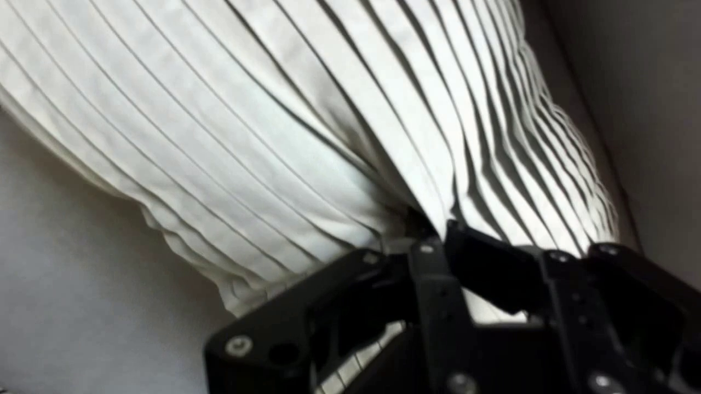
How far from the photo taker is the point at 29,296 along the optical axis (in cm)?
36.6

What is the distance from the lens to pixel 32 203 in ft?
1.102

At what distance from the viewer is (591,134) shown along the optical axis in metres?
0.403

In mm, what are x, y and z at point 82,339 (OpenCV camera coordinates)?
(-264, 139, 392)

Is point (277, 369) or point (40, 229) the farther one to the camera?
point (40, 229)

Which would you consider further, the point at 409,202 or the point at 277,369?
the point at 409,202

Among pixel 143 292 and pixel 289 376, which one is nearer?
pixel 289 376

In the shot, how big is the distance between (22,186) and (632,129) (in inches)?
20.66

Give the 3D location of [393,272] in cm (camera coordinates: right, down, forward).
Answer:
(1.2, 2.3, 12.4)

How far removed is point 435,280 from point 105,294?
0.378 m

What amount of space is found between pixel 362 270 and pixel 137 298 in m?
0.348

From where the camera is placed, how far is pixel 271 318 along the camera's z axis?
94mm

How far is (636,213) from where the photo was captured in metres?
0.434

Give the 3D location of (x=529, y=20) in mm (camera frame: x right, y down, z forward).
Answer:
(154, -155, 352)

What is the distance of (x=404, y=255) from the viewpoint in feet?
0.433

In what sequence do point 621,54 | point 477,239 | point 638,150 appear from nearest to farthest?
point 477,239 < point 621,54 < point 638,150

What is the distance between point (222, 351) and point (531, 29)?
0.375 metres

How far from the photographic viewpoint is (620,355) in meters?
0.075

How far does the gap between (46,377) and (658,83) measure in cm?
60.9

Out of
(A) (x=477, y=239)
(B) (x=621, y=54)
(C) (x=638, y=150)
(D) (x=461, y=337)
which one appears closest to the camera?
(D) (x=461, y=337)

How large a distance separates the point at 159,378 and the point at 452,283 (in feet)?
1.414

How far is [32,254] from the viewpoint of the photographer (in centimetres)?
35.1

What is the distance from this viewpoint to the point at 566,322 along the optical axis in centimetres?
8.6
